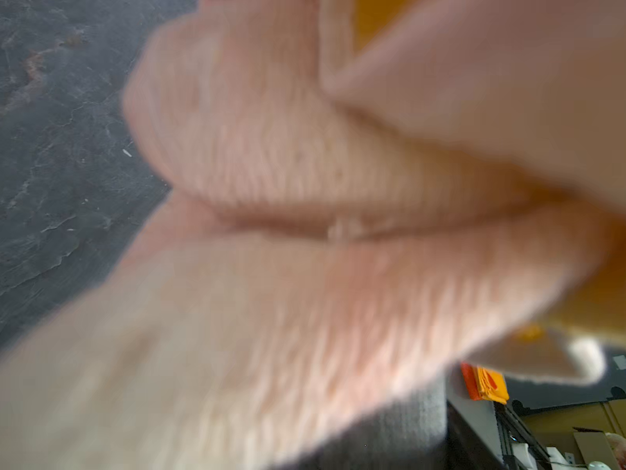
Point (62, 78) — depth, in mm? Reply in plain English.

Point (62, 78) is at a depth of 267 mm.

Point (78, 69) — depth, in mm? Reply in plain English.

Point (78, 69) is at a depth of 281 mm.

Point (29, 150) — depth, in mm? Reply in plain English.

Point (29, 150) is at a depth of 228 mm.

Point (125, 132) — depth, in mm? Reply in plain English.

Point (125, 132) is at a depth of 286 mm.

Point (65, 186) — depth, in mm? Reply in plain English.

Point (65, 186) is at a depth of 233 mm.

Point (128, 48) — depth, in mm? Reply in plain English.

Point (128, 48) is at a depth of 331 mm.

